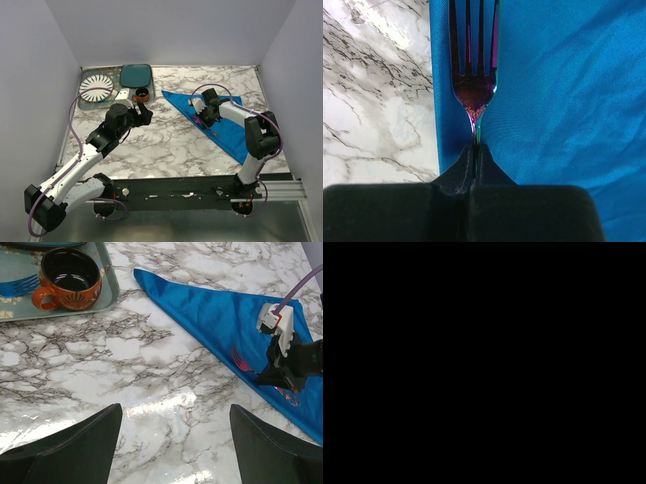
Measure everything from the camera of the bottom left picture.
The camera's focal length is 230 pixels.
### How much reach is still needed along the approach axis to get level with the blue fork seen at (14, 286)? Tell me briefly.
Around 230 millimeters to go.

### What lateral correction lines the TCP up with the blue fork seen at (14, 286)? Tell me briefly.
For the blue fork seen at (14, 286): 240 millimeters to the left.

